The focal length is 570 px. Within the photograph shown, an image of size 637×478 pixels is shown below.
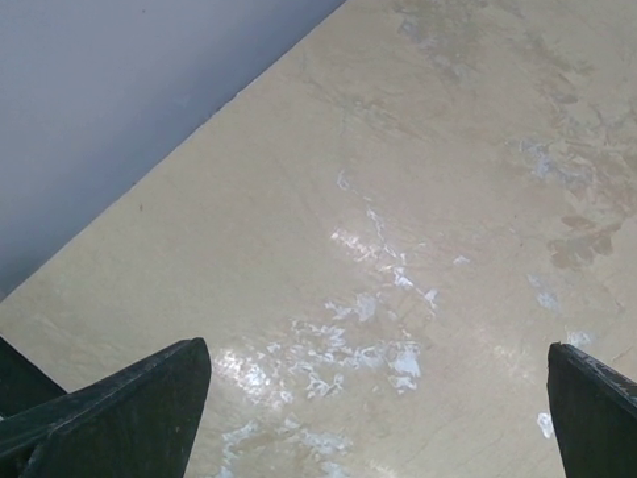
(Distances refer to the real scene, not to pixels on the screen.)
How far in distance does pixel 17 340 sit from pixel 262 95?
9.55 inches

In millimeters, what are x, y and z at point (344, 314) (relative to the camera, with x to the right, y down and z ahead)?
(19, 53, 405)

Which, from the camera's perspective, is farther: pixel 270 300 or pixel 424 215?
pixel 424 215

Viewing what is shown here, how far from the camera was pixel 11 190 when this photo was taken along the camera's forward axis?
381 mm

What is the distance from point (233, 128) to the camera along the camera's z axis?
453 mm

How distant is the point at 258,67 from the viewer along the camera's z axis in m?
0.508

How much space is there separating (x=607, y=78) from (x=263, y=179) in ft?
1.083

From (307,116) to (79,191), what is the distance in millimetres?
174

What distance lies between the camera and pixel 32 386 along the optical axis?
0.385 meters

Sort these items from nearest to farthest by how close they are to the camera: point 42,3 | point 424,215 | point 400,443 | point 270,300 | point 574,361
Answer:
1. point 574,361
2. point 42,3
3. point 400,443
4. point 270,300
5. point 424,215

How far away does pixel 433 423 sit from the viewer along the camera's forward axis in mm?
380

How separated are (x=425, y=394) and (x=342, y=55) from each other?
0.285 m

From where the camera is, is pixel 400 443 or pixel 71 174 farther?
pixel 71 174

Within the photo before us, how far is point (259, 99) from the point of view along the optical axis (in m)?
0.464

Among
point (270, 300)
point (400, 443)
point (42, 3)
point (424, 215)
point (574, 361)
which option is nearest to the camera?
point (574, 361)

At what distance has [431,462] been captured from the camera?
1.214ft

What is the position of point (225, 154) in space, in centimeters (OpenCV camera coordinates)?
(-6.7, -6.3, 44.4)

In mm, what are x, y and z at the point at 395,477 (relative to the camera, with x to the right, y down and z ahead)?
(51, 158, 366)

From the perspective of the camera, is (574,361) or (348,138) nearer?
(574,361)

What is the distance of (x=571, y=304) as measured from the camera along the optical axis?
41.6 cm

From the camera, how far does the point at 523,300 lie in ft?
1.361

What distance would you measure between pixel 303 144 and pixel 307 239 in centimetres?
7.9

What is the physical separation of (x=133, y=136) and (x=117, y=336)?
14.7 centimetres
